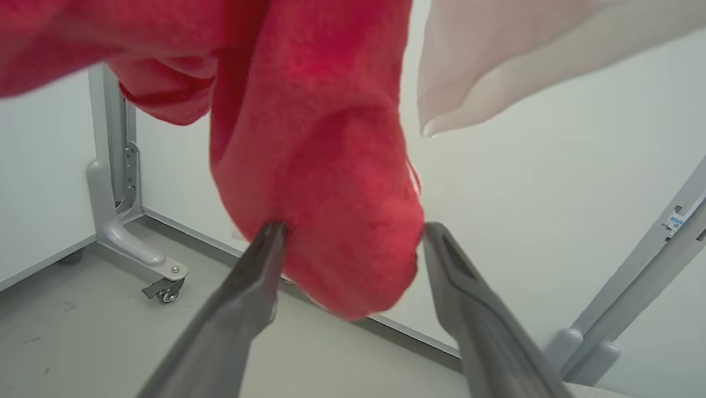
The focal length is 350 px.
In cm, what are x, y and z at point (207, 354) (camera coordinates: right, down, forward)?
(-2.8, 3.0, 6.5)

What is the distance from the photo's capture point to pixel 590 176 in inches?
20.31

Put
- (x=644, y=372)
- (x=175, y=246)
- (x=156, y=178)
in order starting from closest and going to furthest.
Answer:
(x=644, y=372), (x=156, y=178), (x=175, y=246)

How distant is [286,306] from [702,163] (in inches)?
29.99

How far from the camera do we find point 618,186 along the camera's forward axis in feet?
1.67

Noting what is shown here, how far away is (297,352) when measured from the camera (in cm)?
67.9

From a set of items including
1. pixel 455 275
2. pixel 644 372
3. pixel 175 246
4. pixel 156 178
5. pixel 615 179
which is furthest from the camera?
pixel 175 246

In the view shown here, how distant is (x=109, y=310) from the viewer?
640 millimetres

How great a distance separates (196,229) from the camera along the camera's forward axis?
30.89 inches

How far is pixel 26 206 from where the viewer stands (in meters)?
0.53

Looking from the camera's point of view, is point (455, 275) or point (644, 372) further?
point (644, 372)

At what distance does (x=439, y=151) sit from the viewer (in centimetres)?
56.2

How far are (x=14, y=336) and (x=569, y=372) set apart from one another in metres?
0.99

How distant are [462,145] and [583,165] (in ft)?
0.57

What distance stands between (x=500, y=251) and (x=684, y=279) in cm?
27.6

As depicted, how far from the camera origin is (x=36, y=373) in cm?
50.6

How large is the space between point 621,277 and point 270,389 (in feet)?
2.04

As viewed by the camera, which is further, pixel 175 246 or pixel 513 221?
pixel 175 246

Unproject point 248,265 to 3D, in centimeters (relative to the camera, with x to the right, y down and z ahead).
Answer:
(-2.7, 1.7, 8.9)

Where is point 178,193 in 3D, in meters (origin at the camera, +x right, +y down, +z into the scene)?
(-0.391, -0.011, 0.755)

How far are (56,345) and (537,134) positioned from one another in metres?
0.86

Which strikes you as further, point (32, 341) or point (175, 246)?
point (175, 246)

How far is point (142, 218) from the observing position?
0.88 metres
